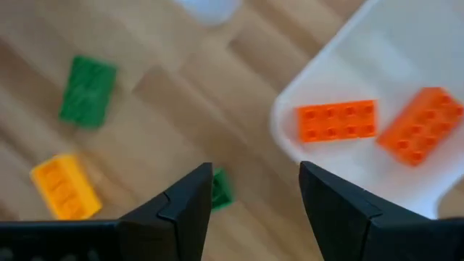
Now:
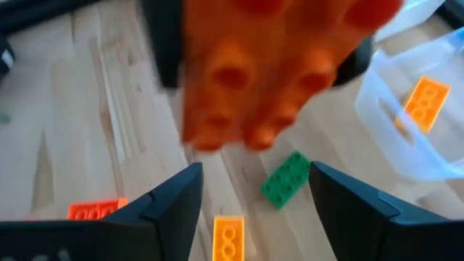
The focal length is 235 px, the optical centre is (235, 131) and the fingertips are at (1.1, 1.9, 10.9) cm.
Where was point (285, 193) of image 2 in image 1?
[83, 108]
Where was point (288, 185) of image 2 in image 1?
[82, 98]
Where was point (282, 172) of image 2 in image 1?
[72, 86]
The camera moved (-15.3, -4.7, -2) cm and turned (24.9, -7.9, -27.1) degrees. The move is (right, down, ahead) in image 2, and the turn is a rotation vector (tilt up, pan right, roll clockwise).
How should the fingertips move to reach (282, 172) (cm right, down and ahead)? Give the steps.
In image 1: (72, 86)
Lens distortion: small
Without the rotation = (72, 86) rotated by (-24.9, 7.9, 27.1) degrees = (132, 130)
Shift in x = 132 − 282 = -150 px
Pixels from centre = 132 − 235 = -103 px
Depth = (focal length × move right − pixels from centre × move ahead) ÷ shift = (235 × (-15.3) − (-103) × (-2)) ÷ (-150) = (-3595.5 − 206) ÷ (-150) = -3801.5 ÷ (-150) = 25.3 cm
Right of the camera = (x − centre x) × depth ÷ focal length = (282 − 235) × 25.3 ÷ 235 = 5.1 cm
Down from the camera = (y − centre y) × depth ÷ focal length = (172 − 131) × 25.3 ÷ 235 = 4.4 cm
Offset = (right, down, depth) − fingertips = (5.1, 4.4, 25.3) − (1.1, 1.9, 10.9) = (4.0, 2.5, 14.4) cm
Between the fingers? no
